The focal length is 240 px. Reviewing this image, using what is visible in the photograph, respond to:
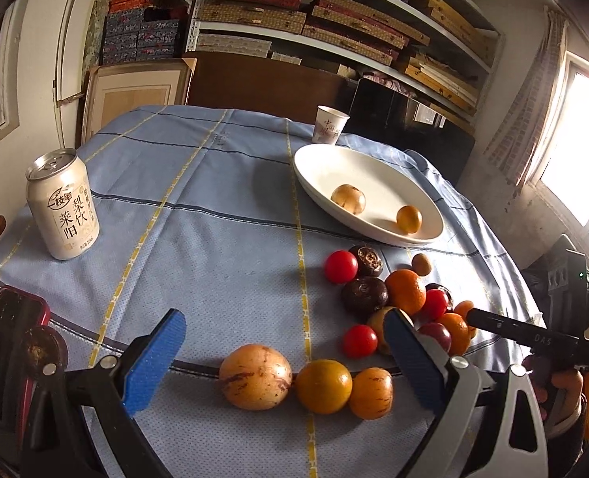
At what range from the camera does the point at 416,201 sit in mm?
399

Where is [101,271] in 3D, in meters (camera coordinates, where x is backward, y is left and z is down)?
(-0.161, 0.168, 0.028)

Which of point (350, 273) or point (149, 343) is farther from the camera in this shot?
point (350, 273)

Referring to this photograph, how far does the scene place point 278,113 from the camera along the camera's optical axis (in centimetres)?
118.7

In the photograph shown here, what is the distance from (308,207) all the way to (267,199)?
5.3cm

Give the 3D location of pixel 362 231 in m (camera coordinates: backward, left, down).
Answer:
(-0.270, -0.078, -0.009)

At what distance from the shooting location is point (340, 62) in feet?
3.673

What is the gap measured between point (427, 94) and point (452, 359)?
167.1 cm

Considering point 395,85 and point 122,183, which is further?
point 395,85

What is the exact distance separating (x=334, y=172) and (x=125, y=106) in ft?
4.044

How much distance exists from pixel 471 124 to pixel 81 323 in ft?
6.842

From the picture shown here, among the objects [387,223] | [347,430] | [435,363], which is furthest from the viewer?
[387,223]

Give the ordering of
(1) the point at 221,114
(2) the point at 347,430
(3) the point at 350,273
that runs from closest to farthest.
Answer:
(2) the point at 347,430, (3) the point at 350,273, (1) the point at 221,114

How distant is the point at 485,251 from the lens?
1.274ft

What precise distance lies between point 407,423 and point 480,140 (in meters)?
1.862

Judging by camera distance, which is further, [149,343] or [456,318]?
[456,318]

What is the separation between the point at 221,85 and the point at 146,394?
4.405ft

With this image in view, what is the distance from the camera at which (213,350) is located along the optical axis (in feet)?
0.499

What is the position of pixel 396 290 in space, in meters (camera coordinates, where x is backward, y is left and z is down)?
(-0.202, -0.092, 0.046)

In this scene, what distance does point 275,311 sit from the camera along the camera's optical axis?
0.190 meters

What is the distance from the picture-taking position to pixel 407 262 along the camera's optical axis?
0.954ft

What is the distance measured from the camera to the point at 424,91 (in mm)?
1165

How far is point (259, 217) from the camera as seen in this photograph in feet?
0.887
